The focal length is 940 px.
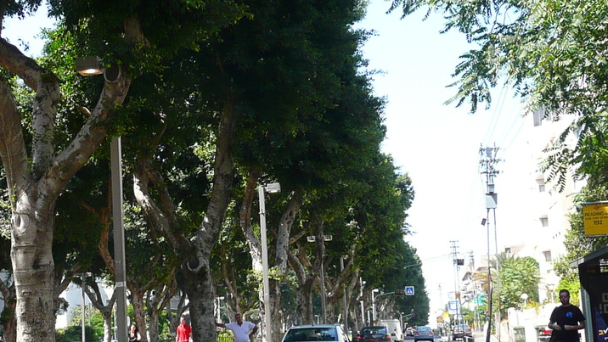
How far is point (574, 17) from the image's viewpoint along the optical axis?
18768mm

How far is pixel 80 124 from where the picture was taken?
73.0 feet

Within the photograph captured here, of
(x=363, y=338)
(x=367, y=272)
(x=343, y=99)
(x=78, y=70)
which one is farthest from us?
(x=367, y=272)

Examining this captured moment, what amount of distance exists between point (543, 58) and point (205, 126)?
11893mm

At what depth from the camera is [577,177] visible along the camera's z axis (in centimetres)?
2126

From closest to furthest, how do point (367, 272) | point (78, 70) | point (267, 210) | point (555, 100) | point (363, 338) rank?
point (78, 70) < point (555, 100) < point (267, 210) < point (363, 338) < point (367, 272)

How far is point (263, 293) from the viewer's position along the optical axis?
33395mm

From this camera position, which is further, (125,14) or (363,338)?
(363,338)

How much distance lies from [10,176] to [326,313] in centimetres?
4592

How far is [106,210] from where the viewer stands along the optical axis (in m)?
34.1

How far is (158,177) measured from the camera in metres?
25.6

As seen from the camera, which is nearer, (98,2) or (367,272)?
(98,2)

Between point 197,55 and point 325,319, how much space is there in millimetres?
38580

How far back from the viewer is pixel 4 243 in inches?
1543

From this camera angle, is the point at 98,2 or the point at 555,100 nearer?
the point at 98,2

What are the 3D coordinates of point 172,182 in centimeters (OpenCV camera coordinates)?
(-446, 37, 3169)

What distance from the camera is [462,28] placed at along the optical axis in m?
22.6

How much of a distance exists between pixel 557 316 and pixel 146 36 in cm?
882

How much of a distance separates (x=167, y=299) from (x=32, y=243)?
1703 inches

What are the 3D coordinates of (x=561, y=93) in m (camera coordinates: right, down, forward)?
(5.19, -1.57, 19.87)

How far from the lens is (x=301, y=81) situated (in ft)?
72.1

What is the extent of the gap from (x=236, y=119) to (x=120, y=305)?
8130 mm

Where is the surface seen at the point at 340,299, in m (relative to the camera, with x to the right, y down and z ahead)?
(2.59, 9.52, 70.60)
